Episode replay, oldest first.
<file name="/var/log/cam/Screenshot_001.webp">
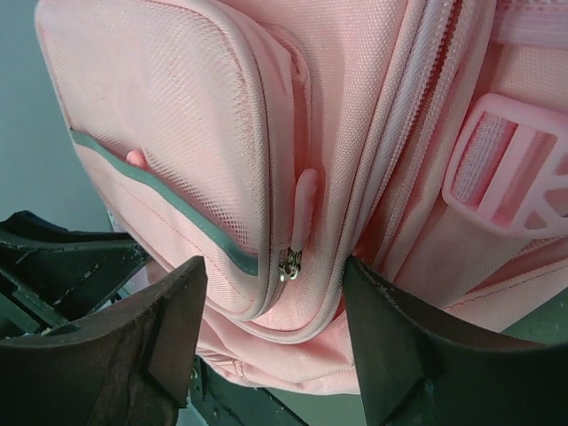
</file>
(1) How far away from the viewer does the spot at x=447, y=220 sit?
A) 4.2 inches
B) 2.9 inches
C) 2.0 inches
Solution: A
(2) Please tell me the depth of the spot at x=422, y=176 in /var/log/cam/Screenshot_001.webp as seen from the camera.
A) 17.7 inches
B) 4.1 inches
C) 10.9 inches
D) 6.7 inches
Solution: B
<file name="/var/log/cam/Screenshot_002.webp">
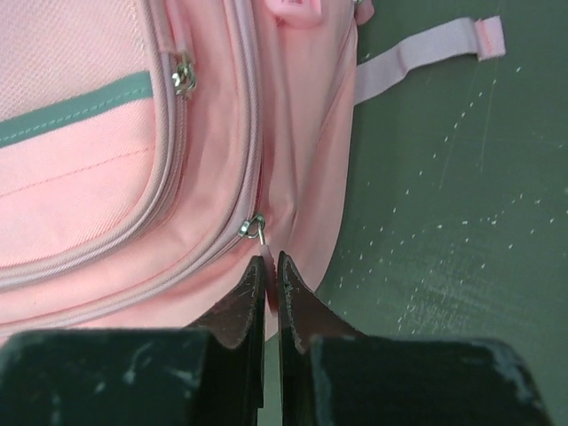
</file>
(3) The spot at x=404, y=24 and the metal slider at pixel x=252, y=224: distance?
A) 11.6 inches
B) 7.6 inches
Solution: B
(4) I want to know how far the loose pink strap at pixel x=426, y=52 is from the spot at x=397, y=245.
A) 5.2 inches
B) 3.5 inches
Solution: A
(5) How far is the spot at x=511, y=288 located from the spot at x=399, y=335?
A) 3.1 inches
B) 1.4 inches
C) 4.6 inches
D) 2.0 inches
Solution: A
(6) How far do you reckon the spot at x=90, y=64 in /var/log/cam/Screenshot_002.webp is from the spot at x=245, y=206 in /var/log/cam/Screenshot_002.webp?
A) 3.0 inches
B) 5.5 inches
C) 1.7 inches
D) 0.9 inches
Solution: A
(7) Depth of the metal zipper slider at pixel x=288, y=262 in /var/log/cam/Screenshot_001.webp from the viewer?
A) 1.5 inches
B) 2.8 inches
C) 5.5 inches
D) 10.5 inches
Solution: C
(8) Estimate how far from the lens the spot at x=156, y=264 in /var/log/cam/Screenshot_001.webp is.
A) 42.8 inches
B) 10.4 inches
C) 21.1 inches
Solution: B
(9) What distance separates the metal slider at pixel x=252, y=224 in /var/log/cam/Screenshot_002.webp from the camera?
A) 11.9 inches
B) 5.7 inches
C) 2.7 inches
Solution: B
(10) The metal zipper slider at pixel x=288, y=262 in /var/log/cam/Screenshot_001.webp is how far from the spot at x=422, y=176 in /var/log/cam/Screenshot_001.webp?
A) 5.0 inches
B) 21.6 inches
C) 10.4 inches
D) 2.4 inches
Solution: D
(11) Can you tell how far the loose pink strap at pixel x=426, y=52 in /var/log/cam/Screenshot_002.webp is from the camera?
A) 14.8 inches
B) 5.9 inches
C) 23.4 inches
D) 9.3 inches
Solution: D
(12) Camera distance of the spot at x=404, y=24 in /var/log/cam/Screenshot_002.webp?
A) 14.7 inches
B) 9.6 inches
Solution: B
